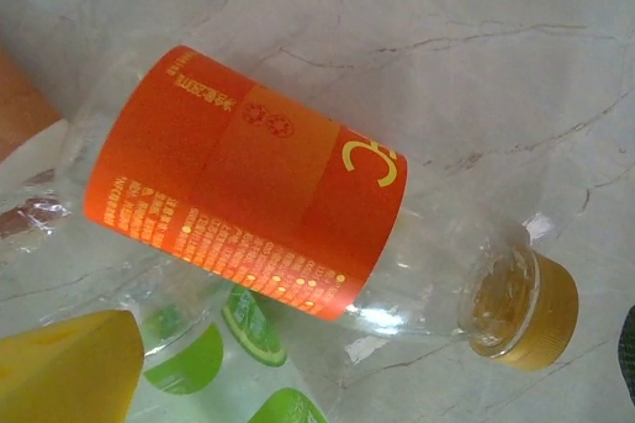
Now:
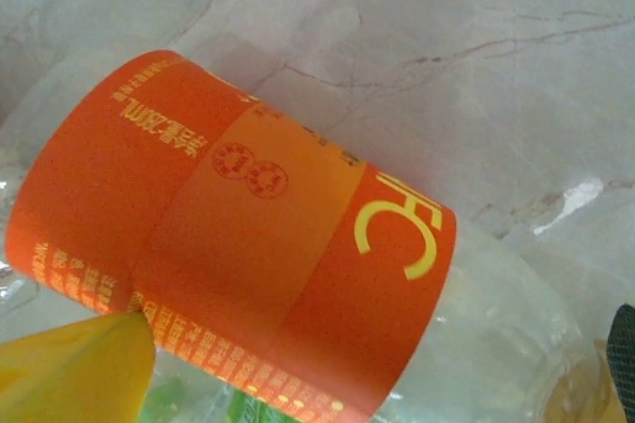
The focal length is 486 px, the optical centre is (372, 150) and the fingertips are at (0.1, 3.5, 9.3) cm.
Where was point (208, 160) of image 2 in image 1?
[239, 113]
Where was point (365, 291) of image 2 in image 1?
[354, 193]
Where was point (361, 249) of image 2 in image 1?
[348, 168]
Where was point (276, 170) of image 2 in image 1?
[285, 120]
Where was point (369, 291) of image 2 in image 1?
[356, 193]
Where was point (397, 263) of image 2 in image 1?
[372, 176]
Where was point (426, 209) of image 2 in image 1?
[385, 149]
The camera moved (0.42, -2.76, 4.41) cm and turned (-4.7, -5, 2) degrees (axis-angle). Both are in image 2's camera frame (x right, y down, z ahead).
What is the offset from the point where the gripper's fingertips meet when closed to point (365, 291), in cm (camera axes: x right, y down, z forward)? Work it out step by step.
Match in image 1: (354, 193)
Lens distortion: small
With the camera's turn undone = (354, 193) rotated by (4.7, 5, -2) degrees = (397, 153)
Disparity in y = 153 - 291 = -138 px
Pixels from centre = 153 - 150 = 3 px
Depth = (focal length · move down - pixels from centre · move ahead) / disparity = (486 · (-2.76) - 3 · 4.41) / (-138) = (-1341.36 - 13.23) / (-138) = -1354.59 / (-138) = 9.8 cm
Right of the camera = (x - centre x) · depth / focal length = (365 - 372) · 9.8 / 486 = -0.1 cm
Down from the camera = (y - centre y) · depth / focal length = (291 - 150) · 9.8 / 486 = 2.8 cm
Offset = (right, down, depth) - fingertips = (-0.1, 2.8, 9.8) - (0.1, 3.5, 9.3) = (-0.2, -0.7, 0.5) cm
Between the fingers? maybe
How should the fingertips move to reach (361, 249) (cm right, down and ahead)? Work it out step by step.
Match in image 1: (348, 168)
Lens distortion: small
With the camera's turn undone = (348, 168) rotated by (4.7, 5, -2) degrees = (390, 128)
Disparity in y = 128 - 249 = -121 px
Pixels from centre = 128 - 150 = -22 px
Depth = (focal length · move down - pixels from centre · move ahead) / disparity = (486 · (-2.76) - (-22) · 4.41) / (-121) = (-1341.36 - (-97.02)) / (-121) = -1244.34 / (-121) = 10.3 cm
Right of the camera = (x - centre x) · depth / focal length = (361 - 372) · 10.3 / 486 = -0.2 cm
Down from the camera = (y - centre y) · depth / focal length = (249 - 150) · 10.3 / 486 = 2.1 cm
Offset = (right, down, depth) - fingertips = (-0.2, 2.1, 10.3) - (0.1, 3.5, 9.3) = (-0.3, -1.4, 1.0) cm
Between the fingers? maybe
